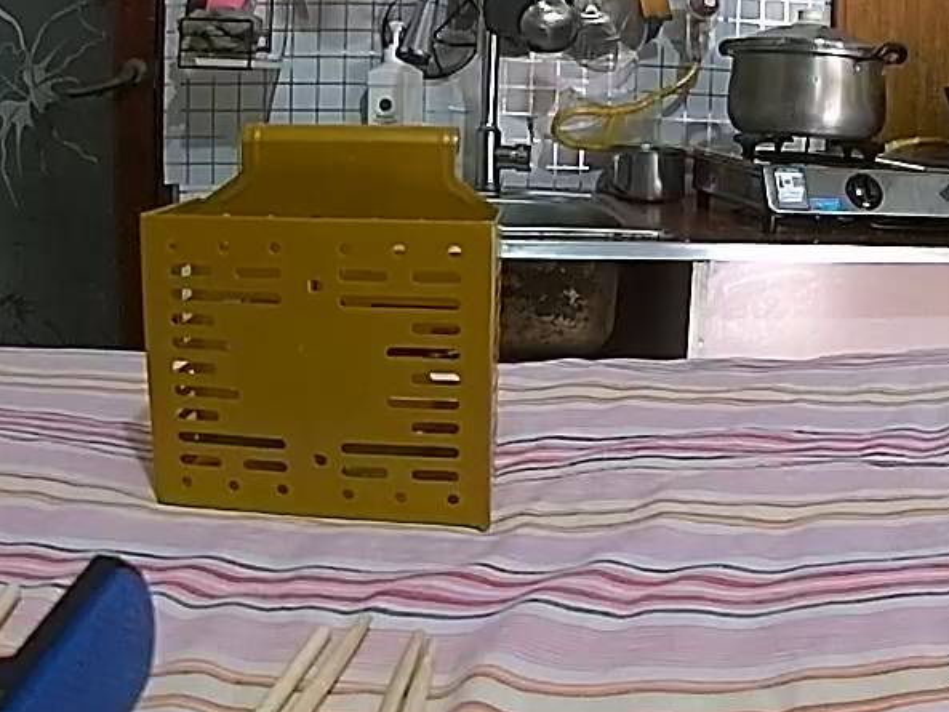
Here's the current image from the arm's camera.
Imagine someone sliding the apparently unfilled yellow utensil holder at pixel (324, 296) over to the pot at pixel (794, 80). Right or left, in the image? right
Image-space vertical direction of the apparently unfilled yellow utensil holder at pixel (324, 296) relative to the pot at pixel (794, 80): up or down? down
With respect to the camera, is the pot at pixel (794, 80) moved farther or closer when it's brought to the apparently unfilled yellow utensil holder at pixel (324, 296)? closer
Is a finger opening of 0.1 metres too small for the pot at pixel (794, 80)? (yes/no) yes
